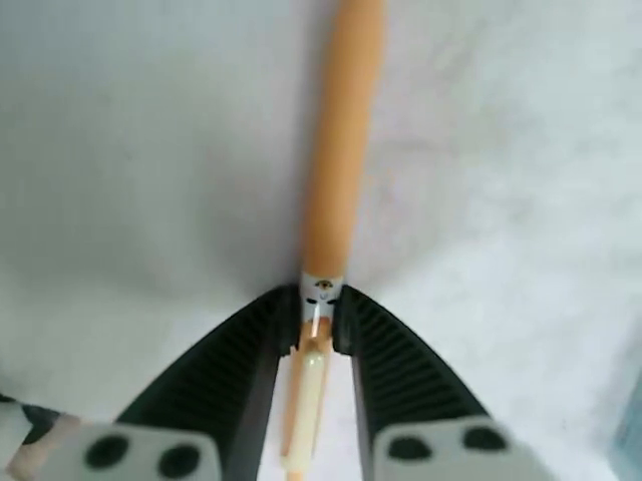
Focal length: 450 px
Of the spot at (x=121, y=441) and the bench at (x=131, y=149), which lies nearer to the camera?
spot at (x=121, y=441)
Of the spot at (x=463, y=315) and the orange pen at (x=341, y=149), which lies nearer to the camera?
orange pen at (x=341, y=149)
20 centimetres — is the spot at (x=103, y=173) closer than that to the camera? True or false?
True
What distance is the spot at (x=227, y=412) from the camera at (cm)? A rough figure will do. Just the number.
9
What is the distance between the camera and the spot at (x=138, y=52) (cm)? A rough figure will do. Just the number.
10
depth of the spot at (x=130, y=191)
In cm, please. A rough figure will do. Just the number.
11
